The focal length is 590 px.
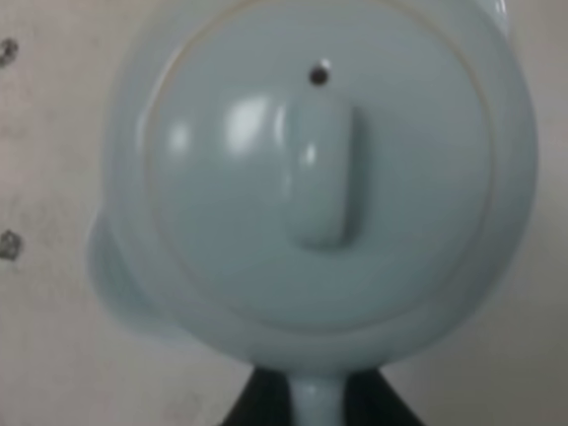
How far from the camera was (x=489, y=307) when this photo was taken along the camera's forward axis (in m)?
0.254

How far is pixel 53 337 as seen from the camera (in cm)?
22.4

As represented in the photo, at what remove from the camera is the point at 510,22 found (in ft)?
0.824

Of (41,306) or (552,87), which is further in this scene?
(552,87)

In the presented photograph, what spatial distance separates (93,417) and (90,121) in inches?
4.40

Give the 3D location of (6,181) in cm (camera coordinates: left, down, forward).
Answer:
(10.2, -1.1, 22.0)

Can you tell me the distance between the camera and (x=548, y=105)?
25.8 centimetres

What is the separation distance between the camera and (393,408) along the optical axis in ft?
0.311

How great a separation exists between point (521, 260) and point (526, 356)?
4.2 cm

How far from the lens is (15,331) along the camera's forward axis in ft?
0.726

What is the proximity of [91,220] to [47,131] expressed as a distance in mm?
36

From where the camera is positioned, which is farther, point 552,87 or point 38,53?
point 552,87

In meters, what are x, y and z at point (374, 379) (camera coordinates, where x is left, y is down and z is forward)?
(-0.016, 0.030, 0.106)

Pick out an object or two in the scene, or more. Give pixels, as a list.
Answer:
- handle (315, 414)

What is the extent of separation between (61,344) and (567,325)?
211 millimetres

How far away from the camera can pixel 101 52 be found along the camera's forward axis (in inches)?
8.87

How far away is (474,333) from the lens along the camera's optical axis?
9.96 inches
